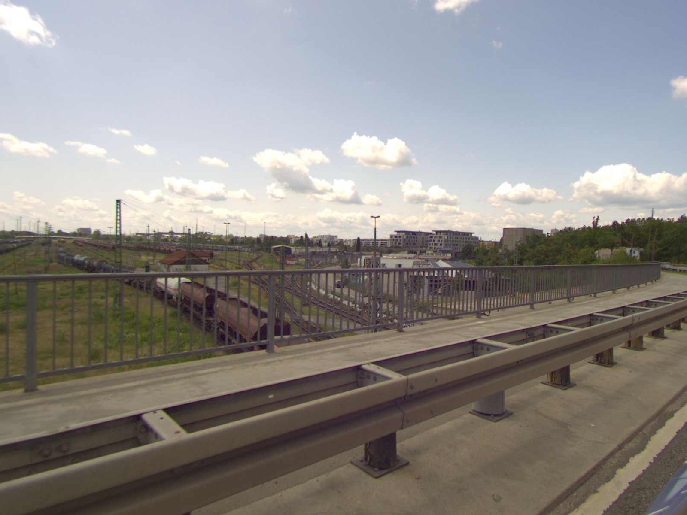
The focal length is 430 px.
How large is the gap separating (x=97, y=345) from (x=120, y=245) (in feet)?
52.7

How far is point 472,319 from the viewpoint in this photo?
8094 mm

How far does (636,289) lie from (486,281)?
11954mm

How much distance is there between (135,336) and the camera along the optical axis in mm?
42125

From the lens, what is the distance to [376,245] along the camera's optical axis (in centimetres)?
4233

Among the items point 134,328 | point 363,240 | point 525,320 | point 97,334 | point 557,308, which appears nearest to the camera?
point 525,320

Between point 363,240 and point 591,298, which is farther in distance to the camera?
point 363,240

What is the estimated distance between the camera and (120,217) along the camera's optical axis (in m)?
52.4

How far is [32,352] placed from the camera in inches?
1472

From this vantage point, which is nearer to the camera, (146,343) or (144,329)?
(146,343)

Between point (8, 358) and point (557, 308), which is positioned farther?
point (8, 358)

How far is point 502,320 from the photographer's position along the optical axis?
8.07m

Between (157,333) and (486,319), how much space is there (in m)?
41.8

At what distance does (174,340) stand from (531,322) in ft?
123

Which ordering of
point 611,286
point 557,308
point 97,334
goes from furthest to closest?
1. point 97,334
2. point 611,286
3. point 557,308

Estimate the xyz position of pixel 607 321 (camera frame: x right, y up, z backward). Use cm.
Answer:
(336, -79, -532)

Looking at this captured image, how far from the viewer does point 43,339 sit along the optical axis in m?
42.1

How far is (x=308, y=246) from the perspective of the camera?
222 feet

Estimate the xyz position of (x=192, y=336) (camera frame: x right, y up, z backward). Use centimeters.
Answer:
(-1433, -722, -4116)

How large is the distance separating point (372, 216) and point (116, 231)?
3190 cm

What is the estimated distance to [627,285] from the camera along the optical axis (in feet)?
51.9

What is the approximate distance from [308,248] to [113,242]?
27078mm

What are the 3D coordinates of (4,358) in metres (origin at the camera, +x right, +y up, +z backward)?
(-27.11, -7.78, -35.11)
